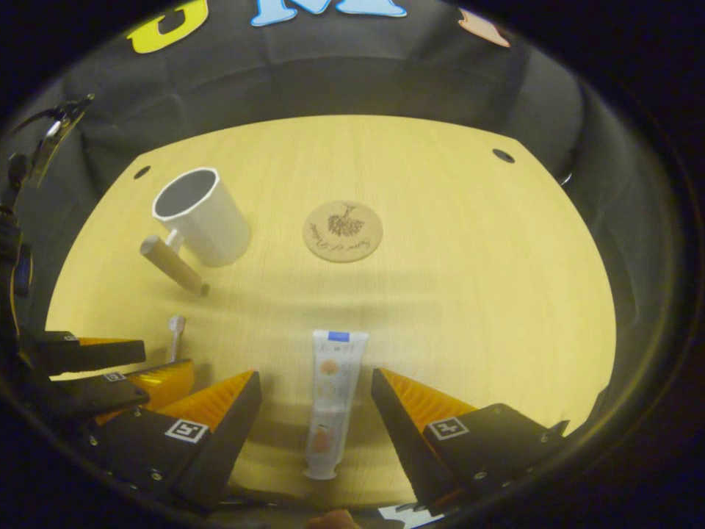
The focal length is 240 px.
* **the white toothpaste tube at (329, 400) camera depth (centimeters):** 15.3
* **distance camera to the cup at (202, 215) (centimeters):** 16.4
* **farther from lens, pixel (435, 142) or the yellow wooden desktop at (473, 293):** pixel (435, 142)
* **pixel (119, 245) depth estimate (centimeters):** 24.7
